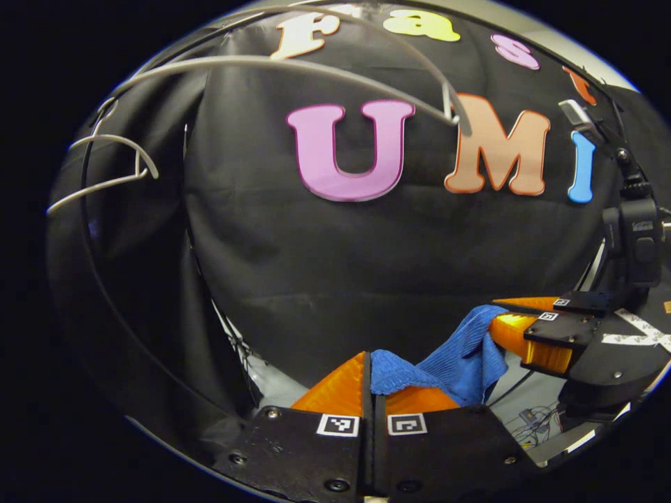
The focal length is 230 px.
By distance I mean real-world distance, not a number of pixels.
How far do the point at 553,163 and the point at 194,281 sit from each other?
3.670 feet

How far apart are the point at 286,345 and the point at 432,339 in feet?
1.600

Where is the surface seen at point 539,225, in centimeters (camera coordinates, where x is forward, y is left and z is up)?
(38.6, -50.6, 8.1)

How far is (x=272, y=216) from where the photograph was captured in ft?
1.812

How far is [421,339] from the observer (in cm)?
60.2

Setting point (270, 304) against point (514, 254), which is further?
point (270, 304)

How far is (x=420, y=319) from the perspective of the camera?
1.863 feet

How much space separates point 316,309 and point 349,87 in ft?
2.128

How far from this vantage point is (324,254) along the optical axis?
0.558 metres

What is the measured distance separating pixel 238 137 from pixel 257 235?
0.313 meters

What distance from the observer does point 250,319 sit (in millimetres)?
697

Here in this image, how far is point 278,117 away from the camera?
438 mm

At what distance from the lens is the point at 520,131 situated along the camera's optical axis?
295 mm

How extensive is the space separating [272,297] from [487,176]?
0.667m

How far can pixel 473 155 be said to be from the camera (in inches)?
14.07

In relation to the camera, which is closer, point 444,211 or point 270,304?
point 444,211

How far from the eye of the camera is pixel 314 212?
0.524m

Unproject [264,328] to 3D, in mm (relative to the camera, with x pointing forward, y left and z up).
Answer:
(698, 251, -293)

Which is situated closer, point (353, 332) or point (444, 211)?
point (444, 211)

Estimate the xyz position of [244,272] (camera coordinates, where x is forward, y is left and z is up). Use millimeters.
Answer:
(628, 272, -70)

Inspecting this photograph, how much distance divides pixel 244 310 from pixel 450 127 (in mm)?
814
